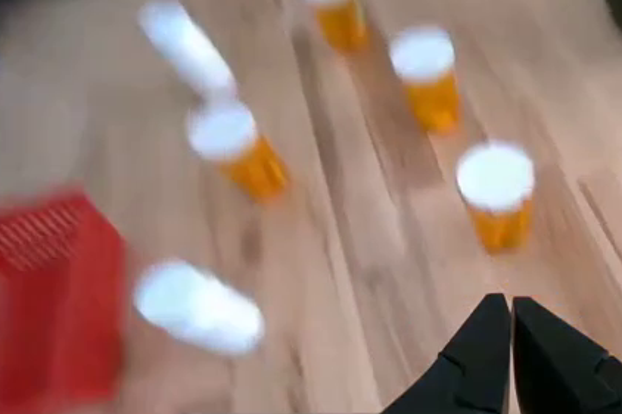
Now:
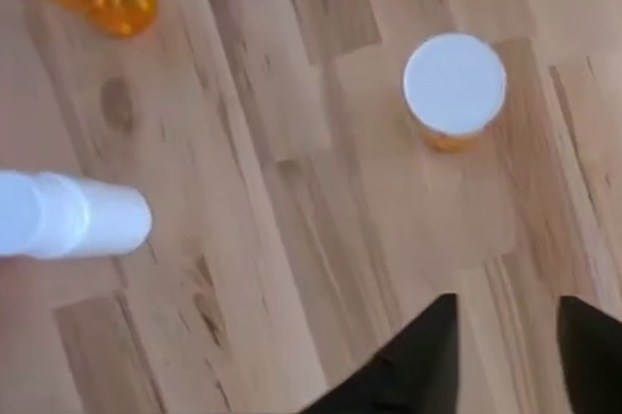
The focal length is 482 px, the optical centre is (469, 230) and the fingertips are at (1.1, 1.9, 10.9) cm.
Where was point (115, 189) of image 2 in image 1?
[242, 299]
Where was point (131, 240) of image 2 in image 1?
[246, 343]
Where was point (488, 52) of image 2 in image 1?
[518, 154]
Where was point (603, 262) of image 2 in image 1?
out of view
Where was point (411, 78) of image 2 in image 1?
[464, 177]
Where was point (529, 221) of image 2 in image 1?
[579, 301]
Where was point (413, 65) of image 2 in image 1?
[464, 170]
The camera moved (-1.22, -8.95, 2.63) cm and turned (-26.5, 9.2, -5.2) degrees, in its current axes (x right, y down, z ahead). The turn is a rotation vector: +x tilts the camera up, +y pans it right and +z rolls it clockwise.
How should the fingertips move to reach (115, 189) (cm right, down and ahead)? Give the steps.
In image 1: (242, 299)
Lens distortion: small
Without the rotation = (242, 299) rotated by (26.5, -9.2, 5.2) degrees = (126, 36)
Parallax in y = 36 - 189 = -153 px
Pixels from centre = 36 - 230 = -194 px
Depth = (focal length * move down - pixels from centre * move ahead) / parallax = (482 * (-8.95) - (-194) * 2.63) / (-153) = (-4313.9 - (-510.22)) / (-153) = -3803.68 / (-153) = 24.9 cm
Right of the camera: about -18.6 cm
Down from the camera: about -2.2 cm
Offset = (right, down, depth) - fingertips = (-18.6, -2.2, 24.9) - (1.1, 1.9, 10.9) = (-19.7, -4.1, 14.0) cm
Between the fingers? no
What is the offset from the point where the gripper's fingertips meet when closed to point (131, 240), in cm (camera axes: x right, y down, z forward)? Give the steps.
In image 1: (246, 343)
Lens distortion: small
Without the rotation = (246, 343) rotated by (26.5, -9.2, 5.2) degrees = (140, 89)
Parallax in y = 89 - 240 = -151 px
Pixels from centre = 89 - 230 = -141 px
Depth = (focal length * move down - pixels from centre * move ahead) / parallax = (482 * (-8.95) - (-141) * 2.63) / (-151) = (-4313.9 - (-370.83)) / (-151) = -3943.07 / (-151) = 26.1 cm
Right of the camera: about -18.5 cm
Down from the camera: about 0.6 cm
Offset = (right, down, depth) - fingertips = (-18.5, 0.6, 26.1) - (1.1, 1.9, 10.9) = (-19.6, -1.3, 15.2) cm
Between the fingers? no
